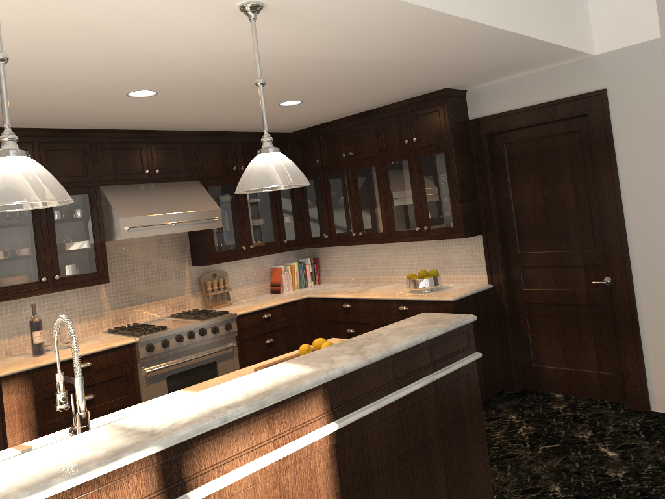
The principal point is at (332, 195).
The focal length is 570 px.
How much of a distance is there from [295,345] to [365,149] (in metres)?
1.99

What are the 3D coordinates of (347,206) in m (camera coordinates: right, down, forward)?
(0.15, 0.11, 5.66)

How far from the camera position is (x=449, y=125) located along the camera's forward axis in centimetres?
477

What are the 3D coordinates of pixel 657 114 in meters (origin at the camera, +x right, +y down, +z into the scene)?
(2.24, -0.55, 3.94)

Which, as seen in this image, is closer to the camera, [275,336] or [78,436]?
[78,436]

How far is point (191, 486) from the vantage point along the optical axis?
1.71 m

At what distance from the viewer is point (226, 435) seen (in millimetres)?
1808

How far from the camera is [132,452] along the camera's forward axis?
1.58m

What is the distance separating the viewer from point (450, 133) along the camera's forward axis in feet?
15.6

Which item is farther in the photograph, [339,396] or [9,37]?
[9,37]

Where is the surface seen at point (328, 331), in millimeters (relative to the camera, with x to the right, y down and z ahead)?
(-34, 1311, 5514)

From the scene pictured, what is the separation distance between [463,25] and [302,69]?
104cm

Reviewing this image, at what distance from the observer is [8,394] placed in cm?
377

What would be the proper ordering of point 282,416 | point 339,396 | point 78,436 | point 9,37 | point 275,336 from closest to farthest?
point 78,436, point 282,416, point 339,396, point 9,37, point 275,336

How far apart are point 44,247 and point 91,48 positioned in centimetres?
218

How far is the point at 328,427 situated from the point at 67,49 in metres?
2.06

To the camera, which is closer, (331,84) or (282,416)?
(282,416)

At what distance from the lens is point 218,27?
2.65 m

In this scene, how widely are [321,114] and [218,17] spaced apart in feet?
9.20

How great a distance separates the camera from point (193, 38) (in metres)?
2.75

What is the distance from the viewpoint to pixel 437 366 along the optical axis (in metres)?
2.60

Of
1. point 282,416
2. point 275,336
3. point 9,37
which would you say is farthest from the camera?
point 275,336

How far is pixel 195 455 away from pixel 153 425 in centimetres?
16
